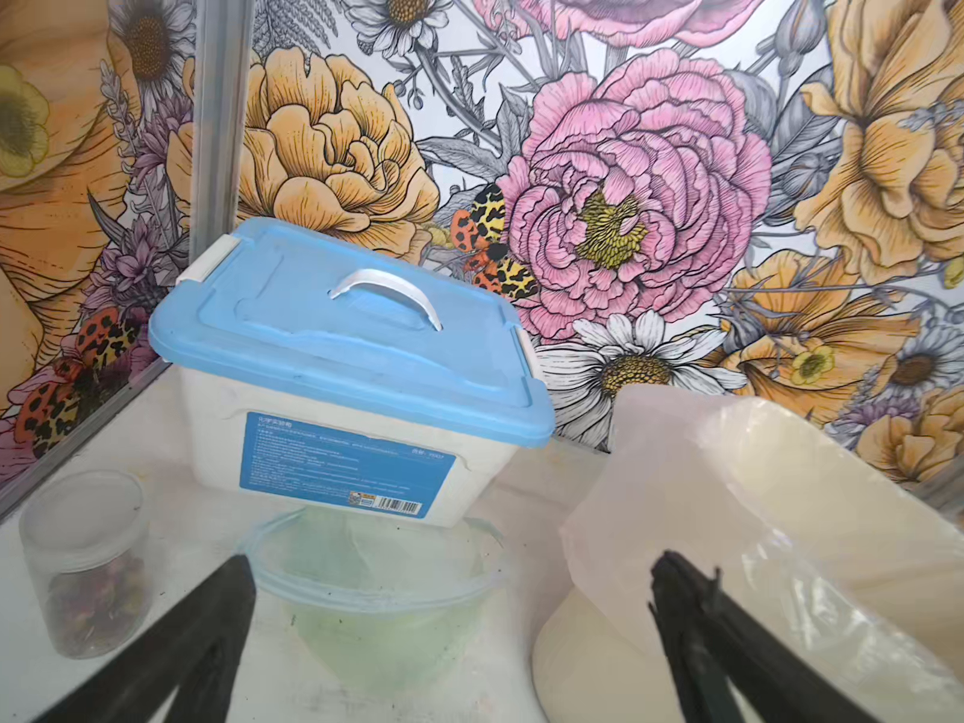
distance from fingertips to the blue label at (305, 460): 29.5cm
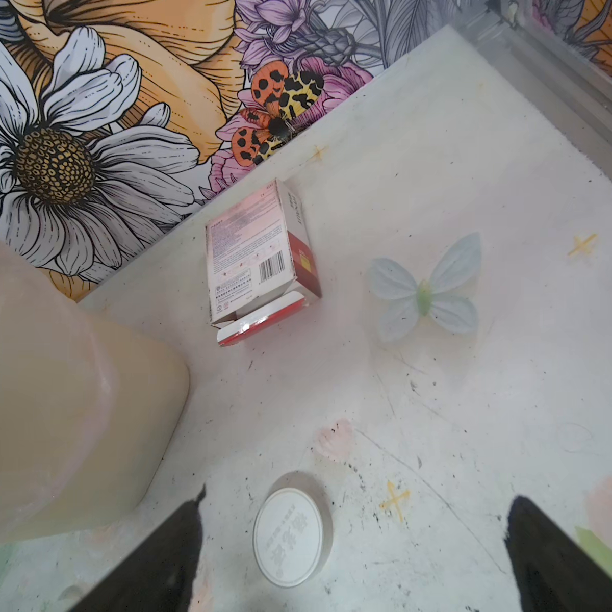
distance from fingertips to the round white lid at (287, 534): 21.0cm
